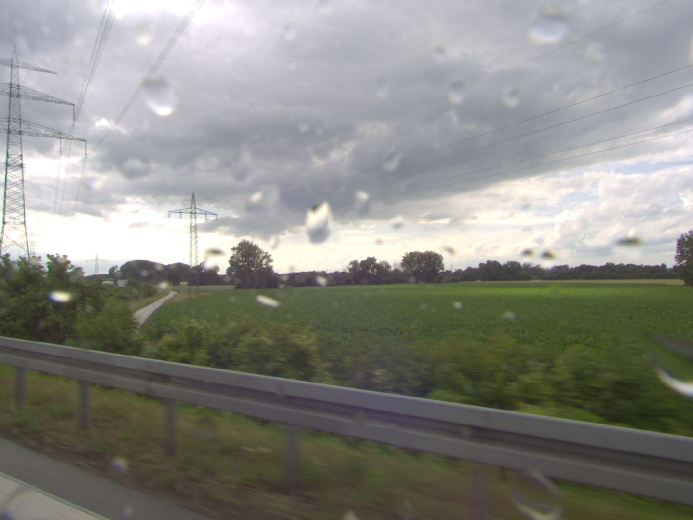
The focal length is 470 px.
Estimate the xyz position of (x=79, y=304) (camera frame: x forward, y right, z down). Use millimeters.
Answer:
(11389, -6619, 1064)

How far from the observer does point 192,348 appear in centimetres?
1042

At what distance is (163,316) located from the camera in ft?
171

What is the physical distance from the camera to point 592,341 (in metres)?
30.8

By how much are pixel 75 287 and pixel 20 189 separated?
367 centimetres

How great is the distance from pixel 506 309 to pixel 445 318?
17727 mm

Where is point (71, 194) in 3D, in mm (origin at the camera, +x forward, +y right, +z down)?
(8984, -5391, -1236)

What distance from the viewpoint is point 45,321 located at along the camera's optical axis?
10.4m

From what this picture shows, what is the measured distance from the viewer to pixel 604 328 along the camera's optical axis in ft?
123

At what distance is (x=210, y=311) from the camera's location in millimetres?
59981

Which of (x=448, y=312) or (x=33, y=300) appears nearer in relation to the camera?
(x=33, y=300)

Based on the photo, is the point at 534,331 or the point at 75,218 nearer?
the point at 75,218

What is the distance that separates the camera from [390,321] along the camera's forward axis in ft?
148

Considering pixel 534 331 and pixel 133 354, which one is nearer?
pixel 133 354

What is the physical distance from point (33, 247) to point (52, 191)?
110 cm

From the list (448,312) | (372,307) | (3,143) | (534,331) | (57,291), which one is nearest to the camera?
(3,143)

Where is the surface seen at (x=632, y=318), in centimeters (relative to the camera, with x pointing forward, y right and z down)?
(4796, 2788, 553)

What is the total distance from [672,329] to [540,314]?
17851mm

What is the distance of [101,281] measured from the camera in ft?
40.1

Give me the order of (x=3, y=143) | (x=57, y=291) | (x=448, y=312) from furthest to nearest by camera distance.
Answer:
(x=448, y=312) → (x=57, y=291) → (x=3, y=143)

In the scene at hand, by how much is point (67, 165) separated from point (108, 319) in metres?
2.97

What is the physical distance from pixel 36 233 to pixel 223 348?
13.6 feet

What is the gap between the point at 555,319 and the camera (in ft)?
152
